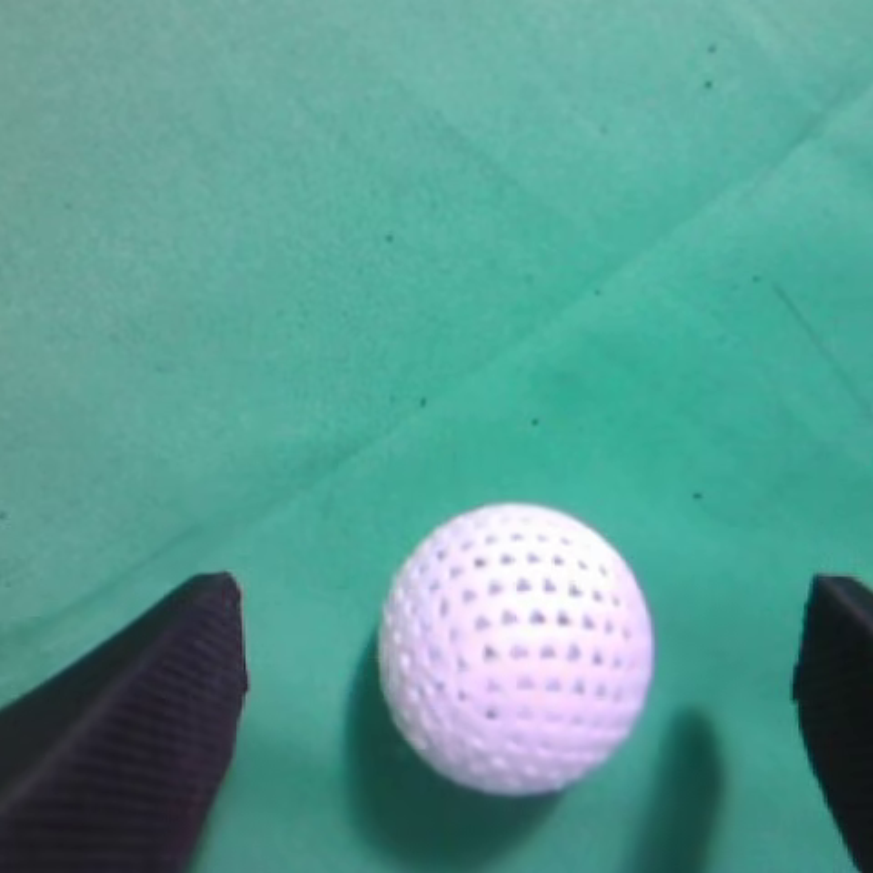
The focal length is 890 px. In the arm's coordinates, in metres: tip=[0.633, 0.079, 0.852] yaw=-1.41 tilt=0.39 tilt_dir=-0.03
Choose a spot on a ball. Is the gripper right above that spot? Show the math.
Ball: pixel (515, 646)
Going straight down, the gripper lands at: (529, 641)
Error right in the picture ≈ -0.003 m
Error up in the picture ≈ 0.001 m
Picture right, in the arm's axes = (cos(yaw), sin(yaw)) = (cos(-1.41), sin(-1.41)) = (0.160, -0.987)
Picture up, in the arm's axes = (-sin(yaw), cos(yaw)) = (0.987, 0.160)
Move = error right × picture right + error up × picture up = -0.003 × (0.160, -0.987) + 0.001 × (0.987, 0.160) = (0.001, 0.003) m
Target = tip + move = (0.633, 0.079) + (0.001, 0.003) = (0.634, 0.082) m
Length of the move = √(0.001² + 0.003²) = 0.003 m
Lined up (within 0.02 m)? 0.003 < 0.02, so yes
